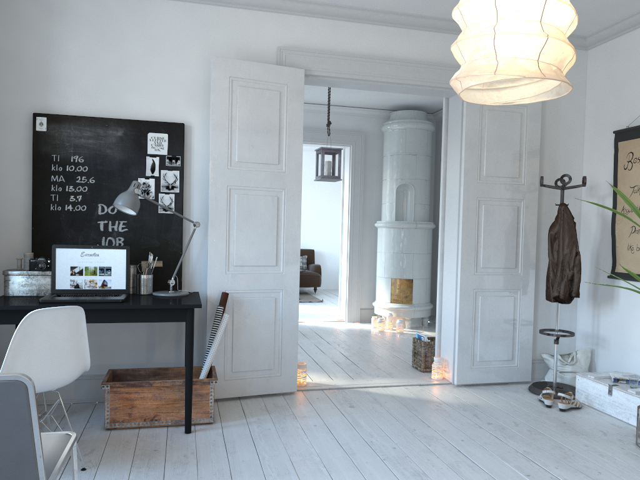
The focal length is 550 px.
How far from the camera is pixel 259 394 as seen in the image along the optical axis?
12.9ft

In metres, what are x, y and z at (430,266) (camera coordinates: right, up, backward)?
(1.41, -0.21, -7.07)

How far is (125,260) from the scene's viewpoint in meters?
3.43

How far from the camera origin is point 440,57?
4.29 meters

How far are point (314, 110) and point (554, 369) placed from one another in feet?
14.3

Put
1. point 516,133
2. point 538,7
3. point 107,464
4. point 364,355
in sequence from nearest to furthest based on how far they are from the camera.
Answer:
point 538,7
point 107,464
point 516,133
point 364,355

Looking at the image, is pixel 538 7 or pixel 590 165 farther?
pixel 590 165

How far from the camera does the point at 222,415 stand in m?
3.53

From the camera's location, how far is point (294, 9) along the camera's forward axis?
3944mm

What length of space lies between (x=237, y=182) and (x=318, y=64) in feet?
3.50

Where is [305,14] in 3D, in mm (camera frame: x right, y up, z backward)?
(-106, 1702, -4004)

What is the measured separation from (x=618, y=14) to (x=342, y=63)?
2.03 meters

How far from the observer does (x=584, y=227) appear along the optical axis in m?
4.60

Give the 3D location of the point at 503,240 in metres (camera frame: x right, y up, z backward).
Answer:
(1.45, 0.08, -4.39)

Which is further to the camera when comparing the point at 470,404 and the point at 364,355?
the point at 364,355

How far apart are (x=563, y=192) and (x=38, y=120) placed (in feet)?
12.3

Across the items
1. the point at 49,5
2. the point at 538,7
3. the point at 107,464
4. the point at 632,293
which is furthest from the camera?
the point at 632,293

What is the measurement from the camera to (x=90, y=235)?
368 centimetres

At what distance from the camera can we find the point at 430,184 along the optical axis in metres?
7.58

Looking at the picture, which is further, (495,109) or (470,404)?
(495,109)

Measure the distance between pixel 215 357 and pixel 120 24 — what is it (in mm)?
2334

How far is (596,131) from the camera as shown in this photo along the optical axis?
4.49 metres

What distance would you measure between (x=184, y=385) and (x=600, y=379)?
9.33 ft
